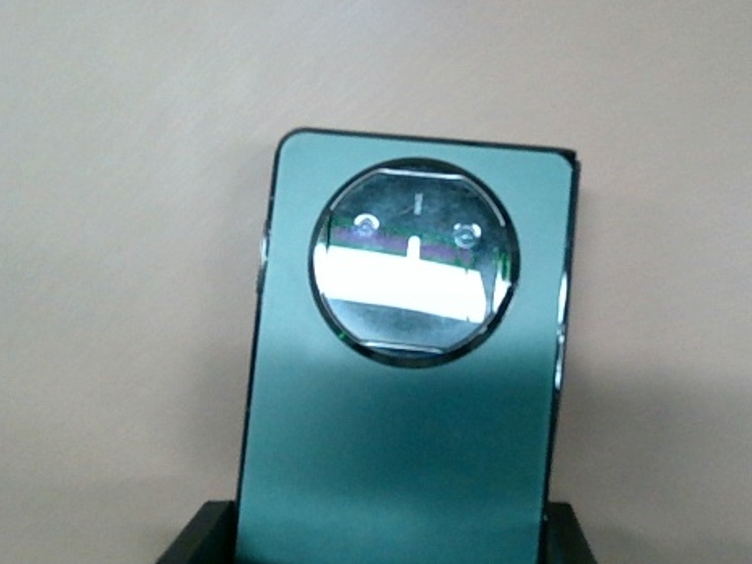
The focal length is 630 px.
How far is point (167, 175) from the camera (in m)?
0.165
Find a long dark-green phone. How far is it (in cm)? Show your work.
Location: (405, 427)
Edge pixels: (248, 403), (553, 433)
Size in the image = √((553 − 248)² + (433 − 403)²) = 306 px
Physical size ≈ 6.7 cm
Distance = focal length × physical size ÷ size in the image = 630 × 6.7 ÷ 306 = 13.8 cm
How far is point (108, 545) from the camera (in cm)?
16.8
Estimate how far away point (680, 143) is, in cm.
16.8
